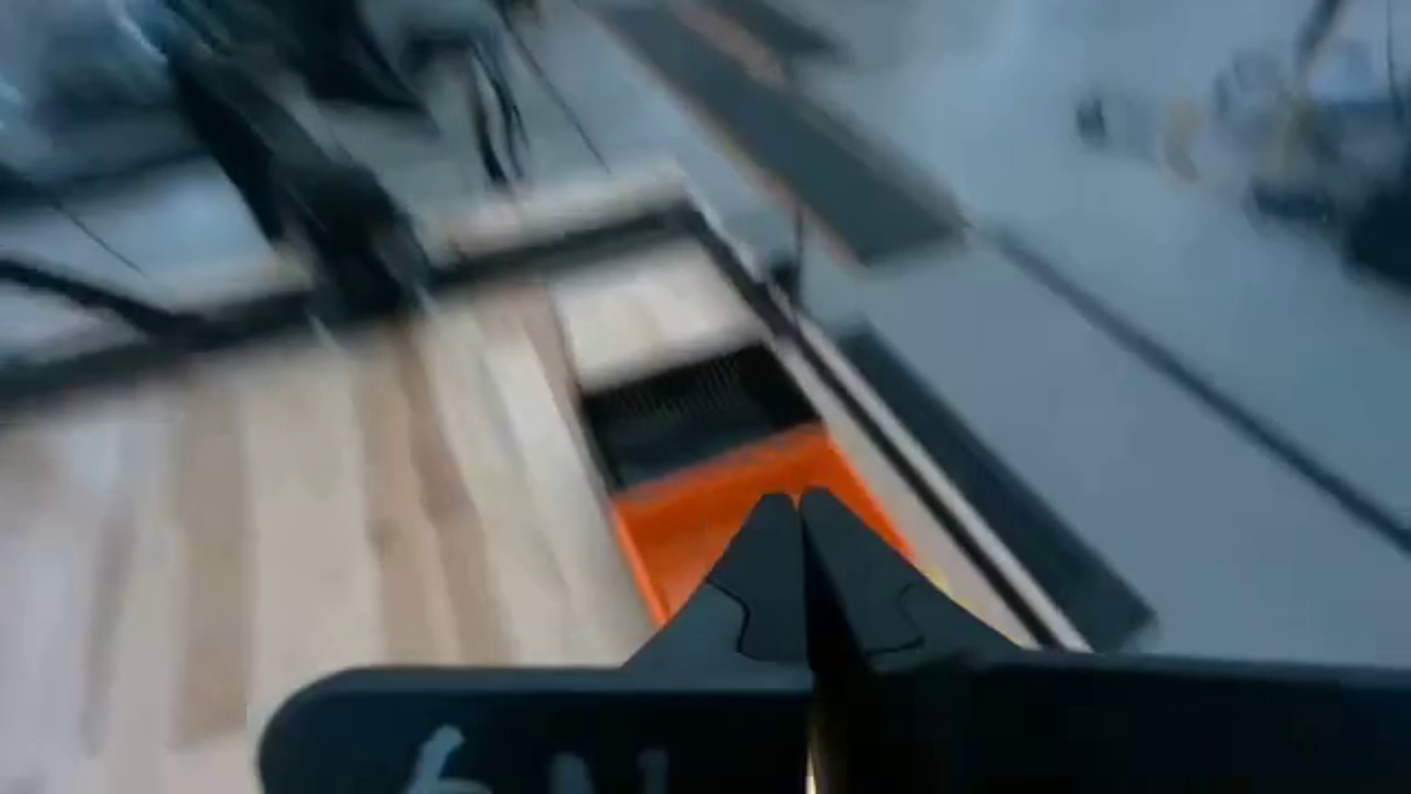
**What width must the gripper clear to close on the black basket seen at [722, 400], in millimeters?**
~74 millimeters

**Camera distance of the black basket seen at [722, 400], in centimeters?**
~58.4 centimeters

